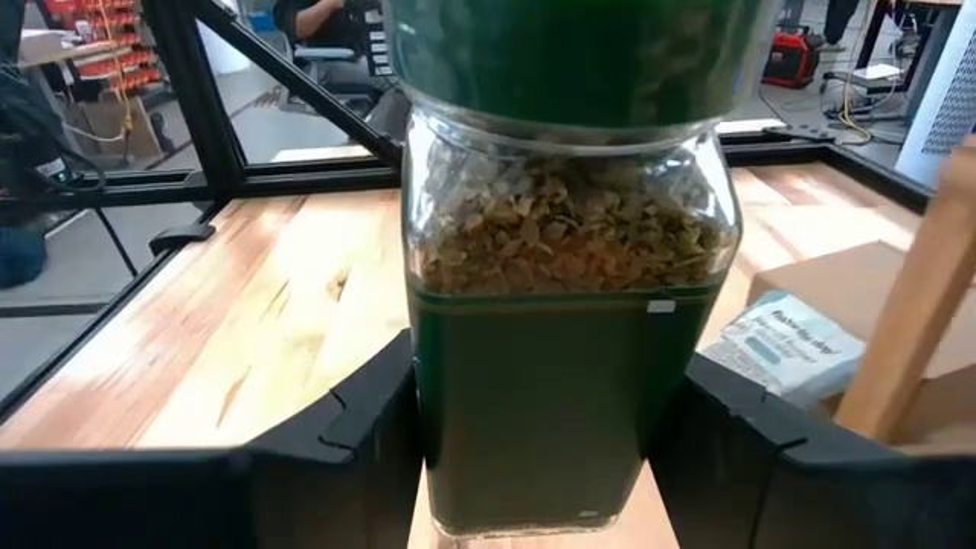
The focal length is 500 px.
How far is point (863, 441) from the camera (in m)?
0.062
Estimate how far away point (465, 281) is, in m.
0.061
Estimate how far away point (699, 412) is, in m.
0.076
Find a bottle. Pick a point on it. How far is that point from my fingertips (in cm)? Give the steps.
Where the fingertips would meet: pixel (534, 359), depth ≈ 10.9 cm
Bottle: pixel (568, 290), depth ≈ 6.3 cm
Forward = object depth - fingertip depth = 6.3 - 10.9 = -4.6 cm
Right of the fingertips ≈ 0.0 cm
Down from the fingertips ≈ -1.7 cm
Straight-line distance = √(forward² + right² + down²) = √((-4.6)² + 0.0² + (-1.7)²) = 4.9 cm
